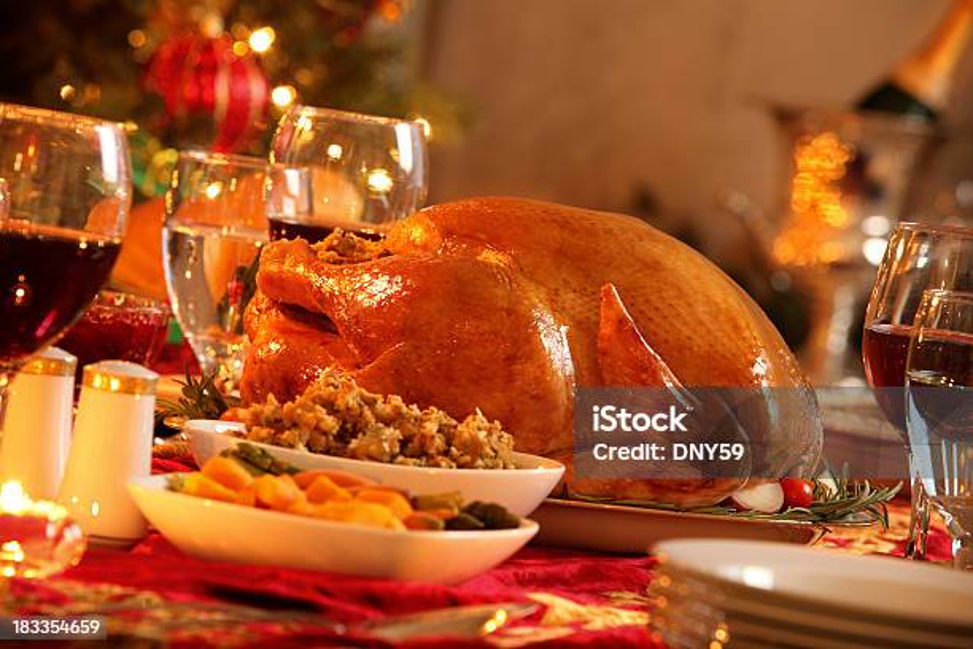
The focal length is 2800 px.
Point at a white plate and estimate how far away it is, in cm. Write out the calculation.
Location: (320, 538)
Endpoints: (142, 512), (520, 547)
Size in the image = √((520 - 142)² + (547 - 512)²) = 380 px
Real size ≈ 18.1 cm
Depth = focal length · real size / size in the image = 2800 · 18.1 / 380 = 133.4 cm
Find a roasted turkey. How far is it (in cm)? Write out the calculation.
Location: (523, 326)
Endpoints: (261, 288), (795, 365)
Size in the image = √((795 - 261)² + (365 - 288)²) = 540 px
Real size ≈ 32.3 cm
Depth = focal length · real size / size in the image = 2800 · 32.3 / 540 = 167.5 cm
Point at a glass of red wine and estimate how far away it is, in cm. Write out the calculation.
Location: (897, 318)
Endpoints: (907, 554), (916, 223)
Size in the image = √((916 - 907)² + (554 - 223)²) = 331 px
Real size ≈ 19.8 cm
Depth = focal length · real size / size in the image = 2800 · 19.8 / 331 = 167.5 cm
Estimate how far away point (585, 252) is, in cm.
171.9
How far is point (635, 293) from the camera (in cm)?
171.1
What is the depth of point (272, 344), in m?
1.688
